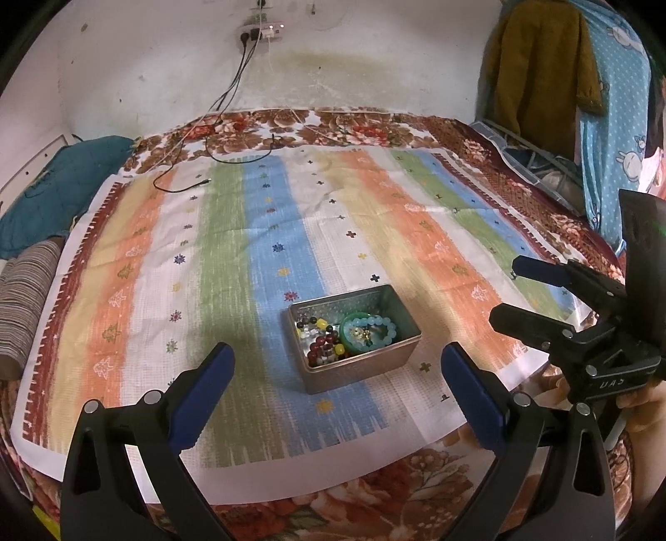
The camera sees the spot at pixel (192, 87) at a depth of 0.694 meters.
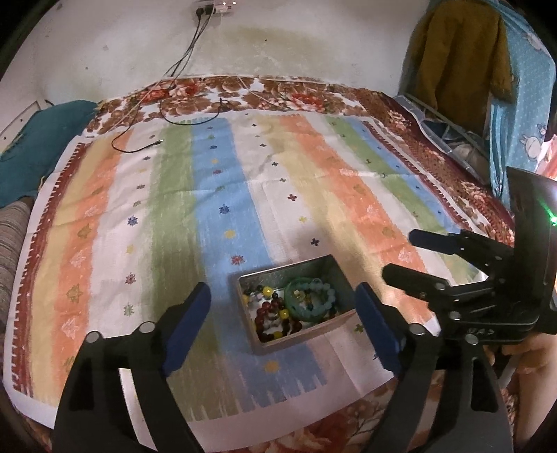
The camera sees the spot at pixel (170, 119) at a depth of 0.615 meters.
